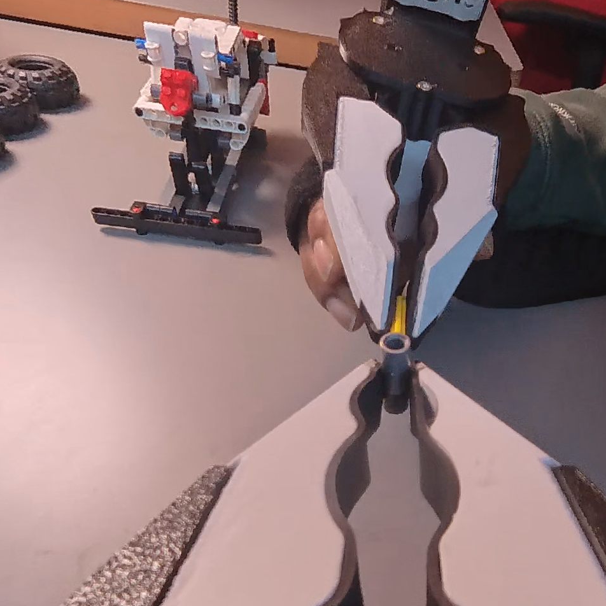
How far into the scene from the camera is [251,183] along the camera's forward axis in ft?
1.44

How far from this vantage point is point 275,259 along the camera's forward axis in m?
0.36

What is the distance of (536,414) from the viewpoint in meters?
0.25

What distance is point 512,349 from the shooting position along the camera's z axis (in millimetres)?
291

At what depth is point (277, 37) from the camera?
0.65 m

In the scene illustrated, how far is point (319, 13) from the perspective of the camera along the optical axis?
713 millimetres

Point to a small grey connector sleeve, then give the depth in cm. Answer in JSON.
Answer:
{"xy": [395, 360], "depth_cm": 13.9}

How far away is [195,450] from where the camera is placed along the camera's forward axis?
0.771ft
